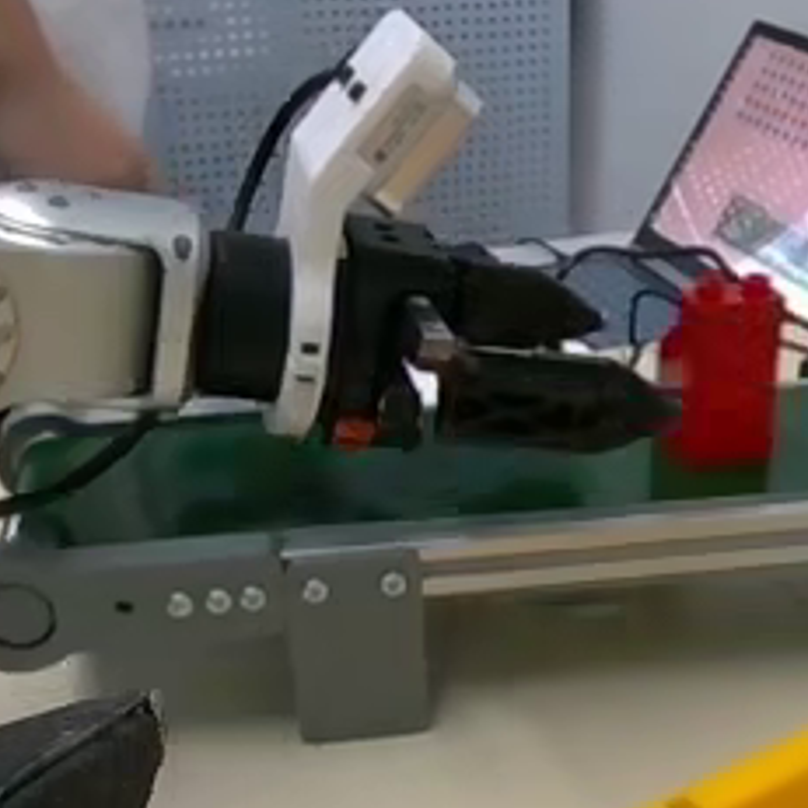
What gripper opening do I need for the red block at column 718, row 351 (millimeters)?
~37 mm
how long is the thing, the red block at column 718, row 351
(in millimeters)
~62 mm
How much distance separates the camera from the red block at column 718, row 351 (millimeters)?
~456 mm
